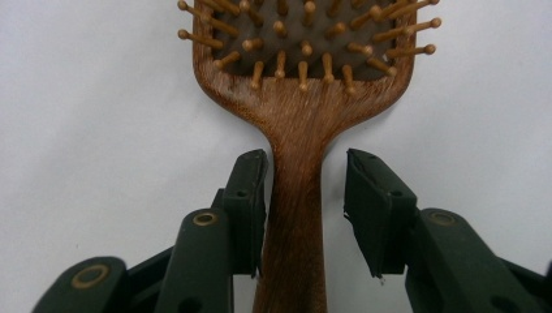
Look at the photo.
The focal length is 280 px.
Please tell me the depth of the spot at (233, 161) as seen from the camera. Roughly is fine. Spell it out.
Twelve centimetres
Tell me the distance from the viewpoint to the hairbrush at pixel (296, 118). Roughly is fine. Spell it out.
Nine centimetres
Tell me if the spot at (64, 88) is nearer to the camera than 9 centimetres.
No
does the spot at (405, 187) sit further than 6 centimetres away from the lens
Yes
How far are the spot at (233, 161) and the hairbrush at pixel (296, 118) from each other? Roughly is fine. Spell it out.
Four centimetres
In this picture, how far from the camera is the spot at (238, 85)? Roughly is fine. Spell it out.
Nine centimetres
